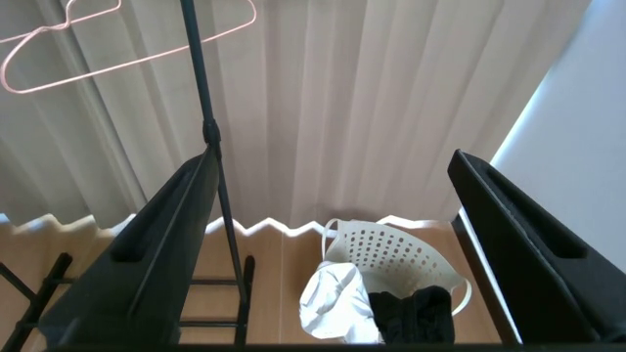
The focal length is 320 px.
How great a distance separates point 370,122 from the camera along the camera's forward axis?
1.106m

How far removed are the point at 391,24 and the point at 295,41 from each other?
269mm

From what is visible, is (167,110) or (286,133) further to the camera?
(286,133)

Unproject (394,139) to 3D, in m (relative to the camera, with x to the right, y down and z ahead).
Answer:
(0.306, -0.139, 1.165)

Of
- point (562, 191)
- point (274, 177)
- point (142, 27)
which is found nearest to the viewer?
point (142, 27)

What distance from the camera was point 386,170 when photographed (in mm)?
1285

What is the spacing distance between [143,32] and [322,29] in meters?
0.484

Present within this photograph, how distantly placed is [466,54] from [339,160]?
546mm

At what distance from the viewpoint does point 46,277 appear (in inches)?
49.06

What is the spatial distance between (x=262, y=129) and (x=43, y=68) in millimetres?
668

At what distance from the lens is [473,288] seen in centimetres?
135.3

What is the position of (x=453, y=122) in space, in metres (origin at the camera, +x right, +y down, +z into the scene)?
(0.506, -0.194, 1.128)

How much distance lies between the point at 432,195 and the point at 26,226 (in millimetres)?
1815

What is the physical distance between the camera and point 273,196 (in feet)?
4.642

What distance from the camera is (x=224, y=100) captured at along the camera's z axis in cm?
100.3

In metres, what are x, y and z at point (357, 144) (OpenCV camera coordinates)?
(0.171, -0.121, 1.174)

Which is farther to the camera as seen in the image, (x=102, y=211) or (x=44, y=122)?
(x=102, y=211)

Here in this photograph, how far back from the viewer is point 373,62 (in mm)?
948

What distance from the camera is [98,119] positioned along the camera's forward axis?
1006mm

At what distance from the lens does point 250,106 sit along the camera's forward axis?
41.71 inches

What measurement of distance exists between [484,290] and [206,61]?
1.369 metres

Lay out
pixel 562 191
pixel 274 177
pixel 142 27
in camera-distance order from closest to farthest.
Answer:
pixel 142 27, pixel 562 191, pixel 274 177

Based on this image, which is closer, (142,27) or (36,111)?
(142,27)
